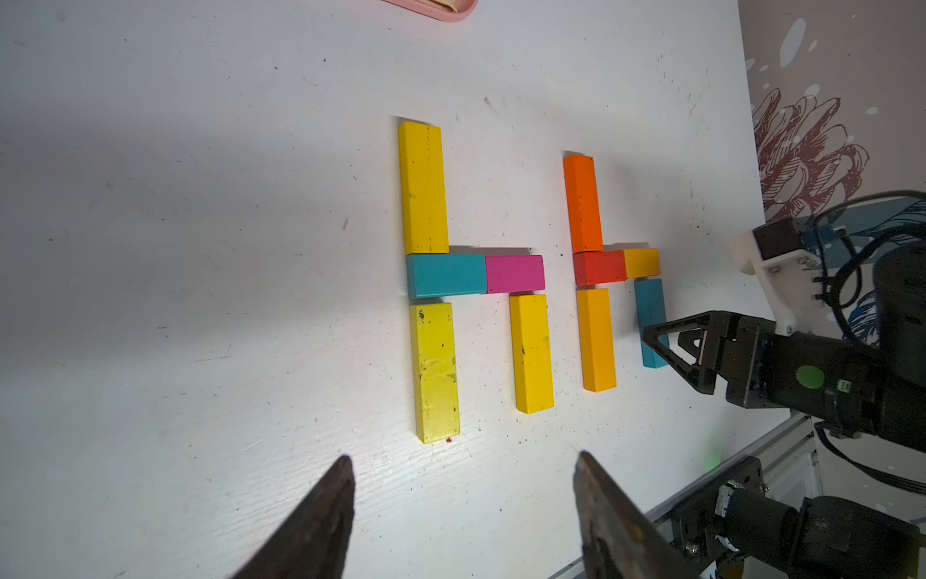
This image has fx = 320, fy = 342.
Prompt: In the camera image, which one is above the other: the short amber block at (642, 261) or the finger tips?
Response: the short amber block at (642, 261)

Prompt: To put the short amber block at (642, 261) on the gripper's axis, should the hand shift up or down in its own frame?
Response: down

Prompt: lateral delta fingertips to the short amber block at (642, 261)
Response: 197 millimeters right

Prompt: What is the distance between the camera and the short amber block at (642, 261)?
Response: about 351 millimeters

